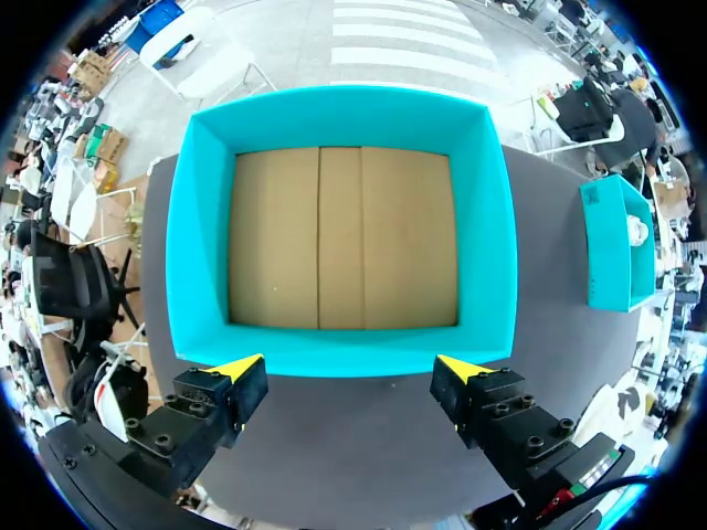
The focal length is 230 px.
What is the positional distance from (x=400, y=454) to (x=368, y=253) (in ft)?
1.266

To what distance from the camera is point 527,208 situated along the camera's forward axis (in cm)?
34.2

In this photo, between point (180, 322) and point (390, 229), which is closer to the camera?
point (180, 322)

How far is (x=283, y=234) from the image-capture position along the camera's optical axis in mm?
331

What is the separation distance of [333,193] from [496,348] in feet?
0.983

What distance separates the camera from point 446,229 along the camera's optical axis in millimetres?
336

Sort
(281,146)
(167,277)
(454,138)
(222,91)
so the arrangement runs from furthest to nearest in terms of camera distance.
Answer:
(222,91)
(281,146)
(454,138)
(167,277)

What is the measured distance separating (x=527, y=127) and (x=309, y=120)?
169.7 cm

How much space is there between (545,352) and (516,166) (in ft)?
1.275

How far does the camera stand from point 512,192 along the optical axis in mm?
341

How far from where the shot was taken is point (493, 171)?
0.217m

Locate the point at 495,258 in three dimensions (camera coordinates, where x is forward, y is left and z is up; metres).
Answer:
(0.233, -0.166, 0.014)

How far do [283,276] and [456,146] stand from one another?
0.330m

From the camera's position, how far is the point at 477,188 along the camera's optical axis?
0.259 meters

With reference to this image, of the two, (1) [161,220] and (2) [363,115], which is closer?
(2) [363,115]

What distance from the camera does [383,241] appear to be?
0.334m

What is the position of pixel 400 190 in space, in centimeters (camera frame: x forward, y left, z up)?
(33.4, -7.4, 12.1)

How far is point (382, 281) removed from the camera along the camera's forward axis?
33.5 cm

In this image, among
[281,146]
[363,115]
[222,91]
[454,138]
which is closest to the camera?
[363,115]

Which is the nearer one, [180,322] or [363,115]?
[180,322]

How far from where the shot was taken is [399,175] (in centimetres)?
33.3

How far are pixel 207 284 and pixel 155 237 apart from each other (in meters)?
0.213

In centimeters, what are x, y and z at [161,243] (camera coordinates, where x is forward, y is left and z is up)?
(33.5, 36.0, 5.2)
